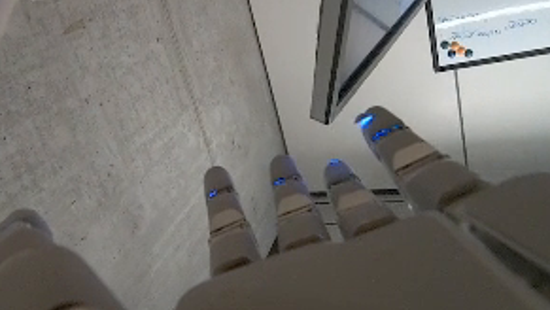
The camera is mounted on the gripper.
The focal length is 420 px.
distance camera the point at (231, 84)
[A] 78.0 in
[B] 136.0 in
A
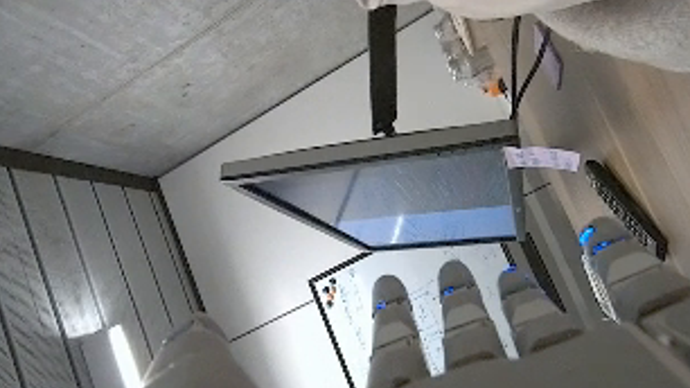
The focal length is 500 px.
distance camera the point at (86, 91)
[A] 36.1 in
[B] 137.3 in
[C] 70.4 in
C
